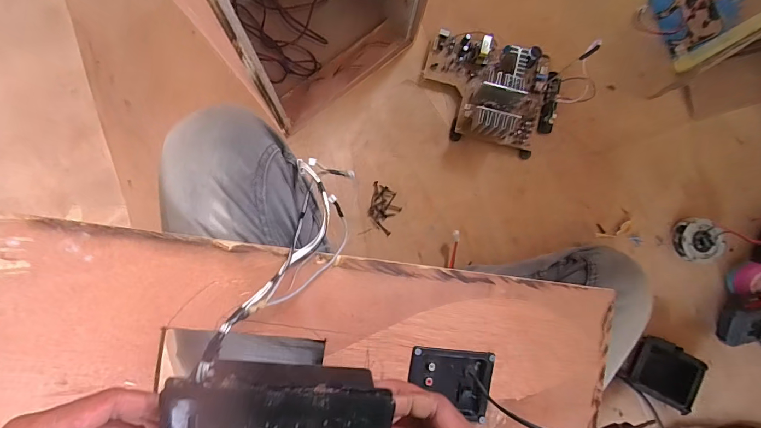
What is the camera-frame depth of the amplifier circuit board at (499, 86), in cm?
58.3
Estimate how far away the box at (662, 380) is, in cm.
57.7
